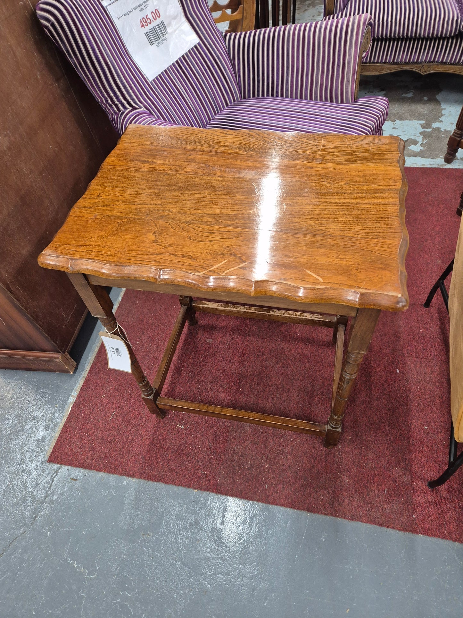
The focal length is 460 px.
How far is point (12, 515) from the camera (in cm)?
107.3
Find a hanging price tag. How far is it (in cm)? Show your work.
Position in the image: (116, 352)
Edge pixels: (105, 332), (128, 372)
Size in the image = √((128 − 105)² + (372 − 332)²) = 46 px
Physical size ≈ 9.6 cm
Distance = focal length × physical size / size in the image = 460 × 9.6 / 46 = 96.0 cm
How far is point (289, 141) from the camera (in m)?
0.95
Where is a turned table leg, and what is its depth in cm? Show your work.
Position in the image: (112, 326)
Edge pixels: (79, 273), (163, 416)
Size in the image = √((163 − 79)² + (416 − 273)²) = 166 px
Physical size ≈ 32.6 cm
Distance = focal length × physical size / size in the image = 460 × 32.6 / 166 = 90.3 cm
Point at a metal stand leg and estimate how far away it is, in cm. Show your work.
Position in the image: (440, 287)
Edge pixels: (426, 308), (452, 259)
Size in the image = √((452 − 426)² + (308 − 259)²) = 55 px
Physical size ≈ 14.9 cm
Distance = focal length × physical size / size in the image = 460 × 14.9 / 55 = 124.6 cm
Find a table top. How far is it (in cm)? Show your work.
Position in the image: (245, 216)
Edge pixels: (70, 211), (404, 221)
Size in the image = √((404 − 70)² + (221 − 211)²) = 334 px
Physical size ≈ 60.1 cm
Distance = focal length × physical size / size in the image = 460 × 60.1 / 334 = 82.8 cm
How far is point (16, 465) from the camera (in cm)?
115.0
